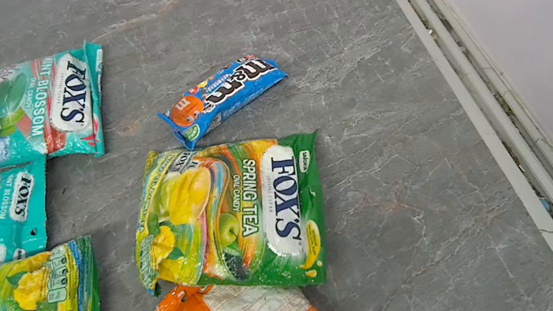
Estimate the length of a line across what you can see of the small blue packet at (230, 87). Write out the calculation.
True size ≈ 11.0 cm
Edges: (174, 132), (267, 59)
Size in the image = √((267 − 174)² + (132 − 59)²) = 118 px
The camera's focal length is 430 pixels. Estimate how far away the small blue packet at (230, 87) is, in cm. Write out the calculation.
Depth = focal length × true size ÷ size in the image = 430 × 11.0 ÷ 118 = 40.1 cm
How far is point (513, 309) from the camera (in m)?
0.302
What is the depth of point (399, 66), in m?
0.435
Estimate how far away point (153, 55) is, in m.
0.474
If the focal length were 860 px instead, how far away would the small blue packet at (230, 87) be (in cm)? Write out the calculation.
Depth = focal length × true size ÷ size in the image = 860 × 11.0 ÷ 118 = 80.2 cm
